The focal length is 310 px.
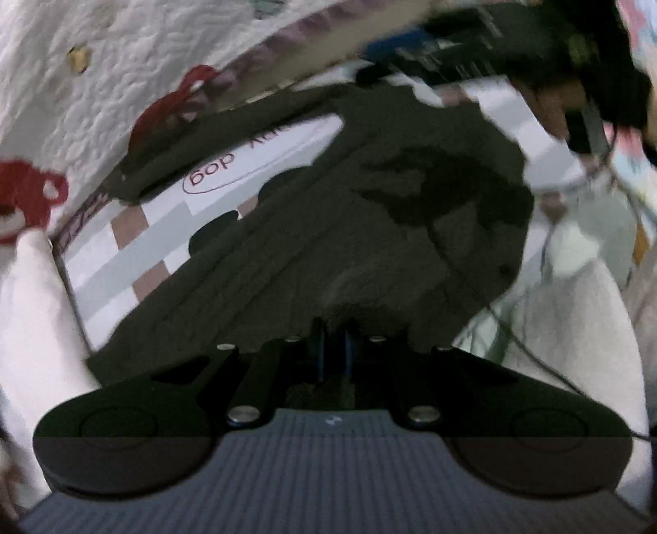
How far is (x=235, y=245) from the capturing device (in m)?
0.430

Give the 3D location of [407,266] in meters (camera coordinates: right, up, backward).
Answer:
(0.105, -0.011, -0.413)

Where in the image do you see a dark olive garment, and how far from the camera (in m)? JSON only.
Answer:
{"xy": [370, 230], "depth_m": 0.433}

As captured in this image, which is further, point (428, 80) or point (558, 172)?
point (558, 172)

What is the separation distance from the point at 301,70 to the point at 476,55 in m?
0.430

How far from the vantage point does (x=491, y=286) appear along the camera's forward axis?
41.5 centimetres

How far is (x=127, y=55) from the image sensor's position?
276mm

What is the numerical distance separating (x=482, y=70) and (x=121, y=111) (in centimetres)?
45.8

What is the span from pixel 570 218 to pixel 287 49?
58.7 centimetres

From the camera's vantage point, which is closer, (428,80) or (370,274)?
(428,80)

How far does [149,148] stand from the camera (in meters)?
0.439

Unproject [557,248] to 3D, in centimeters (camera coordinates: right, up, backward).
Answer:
(38.9, 1.7, -42.8)

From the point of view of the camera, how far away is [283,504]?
0.038 m

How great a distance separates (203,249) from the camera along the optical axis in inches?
16.85

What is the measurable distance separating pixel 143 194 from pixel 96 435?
0.519 metres

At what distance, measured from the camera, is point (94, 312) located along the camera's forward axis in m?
0.410

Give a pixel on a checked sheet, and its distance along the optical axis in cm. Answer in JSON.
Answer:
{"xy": [123, 263], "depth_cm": 43.2}

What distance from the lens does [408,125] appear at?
476mm
